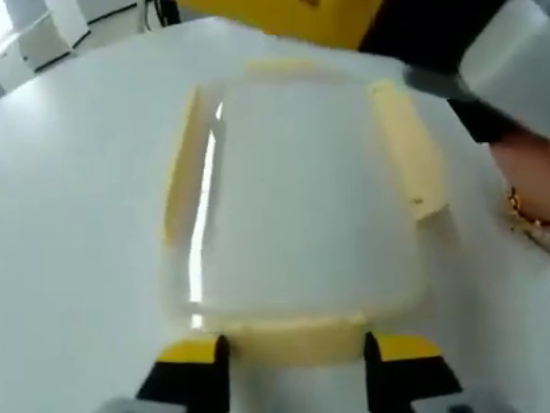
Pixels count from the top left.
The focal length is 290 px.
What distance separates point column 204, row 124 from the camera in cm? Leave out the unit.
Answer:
20.5
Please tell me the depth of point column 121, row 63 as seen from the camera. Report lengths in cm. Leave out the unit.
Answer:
29.8
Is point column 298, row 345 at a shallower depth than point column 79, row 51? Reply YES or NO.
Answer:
YES
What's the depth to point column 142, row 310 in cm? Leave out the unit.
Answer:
13.3
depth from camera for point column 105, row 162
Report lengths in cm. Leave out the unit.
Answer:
19.6
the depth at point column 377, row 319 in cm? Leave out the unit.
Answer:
12.1
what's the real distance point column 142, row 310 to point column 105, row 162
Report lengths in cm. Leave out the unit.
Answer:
12.8
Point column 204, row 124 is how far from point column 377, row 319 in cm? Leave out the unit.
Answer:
17.7
